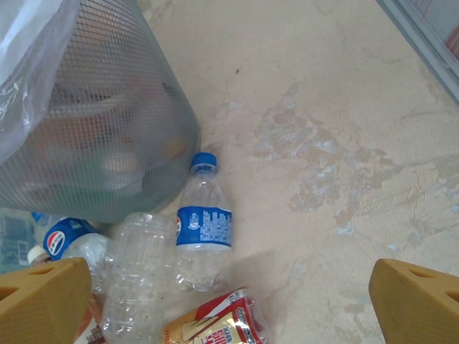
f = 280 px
Along the gripper's pointing direction, the blue-labelled bottle near 204,227 lies ahead of the fingertips by 0.171 metres.
